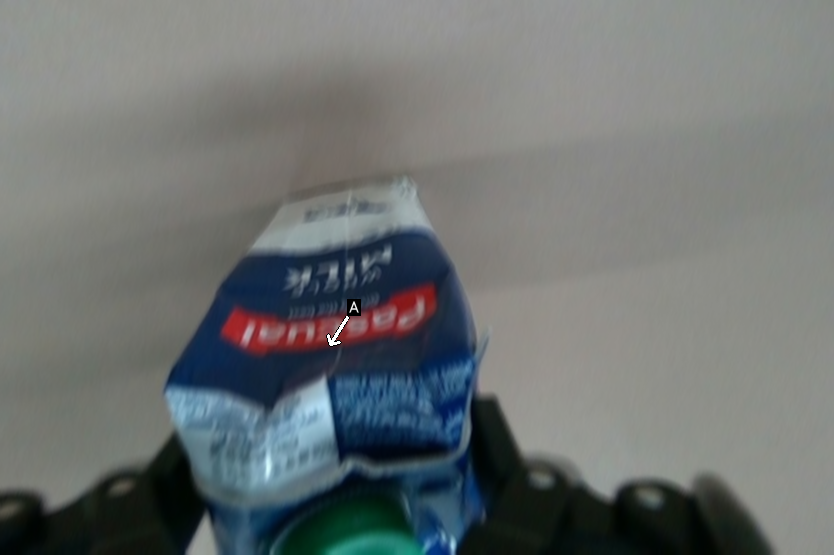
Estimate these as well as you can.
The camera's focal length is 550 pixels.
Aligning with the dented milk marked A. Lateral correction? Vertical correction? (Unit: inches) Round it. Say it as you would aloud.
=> left zero inches / up one inch
